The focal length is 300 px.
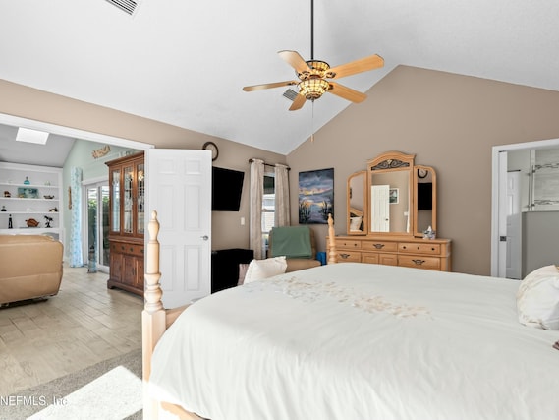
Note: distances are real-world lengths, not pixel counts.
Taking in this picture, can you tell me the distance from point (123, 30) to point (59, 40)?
53cm

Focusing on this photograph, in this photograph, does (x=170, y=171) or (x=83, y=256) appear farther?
(x=83, y=256)

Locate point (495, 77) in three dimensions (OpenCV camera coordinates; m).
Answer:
(2.49, -1.53, 3.48)

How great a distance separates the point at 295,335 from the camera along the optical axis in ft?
3.61

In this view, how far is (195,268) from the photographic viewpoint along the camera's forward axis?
12.8 feet

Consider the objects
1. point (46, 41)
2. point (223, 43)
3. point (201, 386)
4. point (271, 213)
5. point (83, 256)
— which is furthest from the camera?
point (83, 256)

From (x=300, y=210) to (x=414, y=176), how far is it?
1986 millimetres

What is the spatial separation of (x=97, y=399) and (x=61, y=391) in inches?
11.8

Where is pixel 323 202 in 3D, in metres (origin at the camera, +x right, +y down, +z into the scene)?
(0.75, -0.13, 5.08)

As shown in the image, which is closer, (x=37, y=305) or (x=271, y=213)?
(x=37, y=305)

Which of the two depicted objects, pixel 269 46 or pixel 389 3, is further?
pixel 269 46

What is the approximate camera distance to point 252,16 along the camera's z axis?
9.09 ft

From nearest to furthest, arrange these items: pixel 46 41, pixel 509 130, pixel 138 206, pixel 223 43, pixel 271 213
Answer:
1. pixel 46 41
2. pixel 223 43
3. pixel 509 130
4. pixel 138 206
5. pixel 271 213

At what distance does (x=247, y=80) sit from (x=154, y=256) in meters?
2.74

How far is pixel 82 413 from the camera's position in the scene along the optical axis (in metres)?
1.79

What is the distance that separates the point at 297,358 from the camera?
0.99 meters

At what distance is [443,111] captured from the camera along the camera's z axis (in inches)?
156

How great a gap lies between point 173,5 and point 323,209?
3513 millimetres

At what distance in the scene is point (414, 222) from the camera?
4.07 metres

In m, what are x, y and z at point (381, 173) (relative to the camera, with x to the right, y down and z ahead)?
(1.49, -0.53, 4.40)

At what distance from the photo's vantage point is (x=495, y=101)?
142 inches

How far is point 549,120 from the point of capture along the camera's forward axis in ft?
10.8

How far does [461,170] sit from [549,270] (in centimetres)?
267
